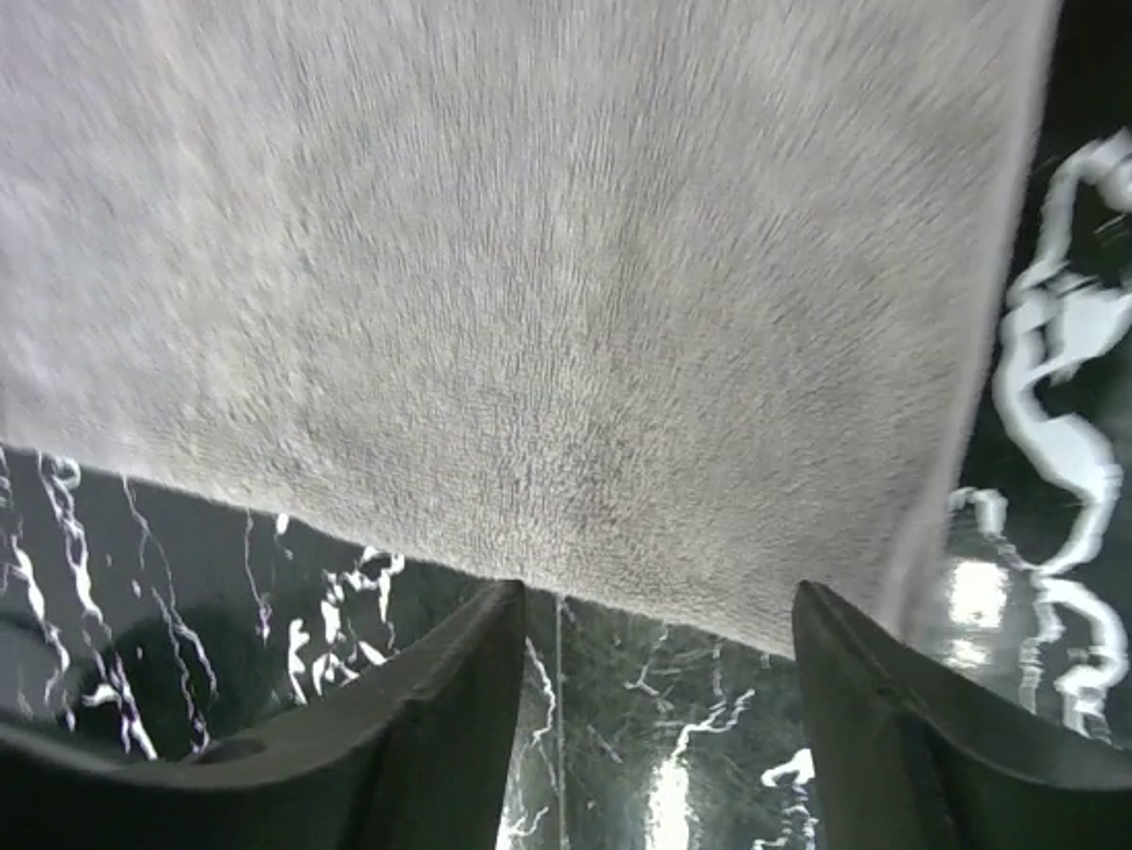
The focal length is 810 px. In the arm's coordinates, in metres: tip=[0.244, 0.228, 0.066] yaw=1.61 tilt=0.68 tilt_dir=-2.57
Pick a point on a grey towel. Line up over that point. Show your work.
Grey towel: at (588, 293)
Going straight down, the gripper lands at: (733, 529)
Gap right in the image ≈ -0.031 m
Gap up in the image ≈ 0.053 m
Image right, in the arm's axes = (cos(yaw), sin(yaw)) = (cos(1.61), sin(1.61)) = (-0.039, 0.999)
Image up, in the arm's axes = (-sin(yaw), cos(yaw)) = (-0.999, -0.039)
Move = gap right × image right + gap up × image up = -0.031 × (-0.039, 0.999) + 0.053 × (-0.999, -0.039) = (-0.052, -0.033) m
Goal = tip + move = (0.244, 0.228) + (-0.052, -0.033) = (0.192, 0.195) m
Distance to move = √((-0.052)² + (-0.033)²) = 0.062 m
Lined up before moving (within 0.02 m)? 0.062 ≥ 0.02, so no
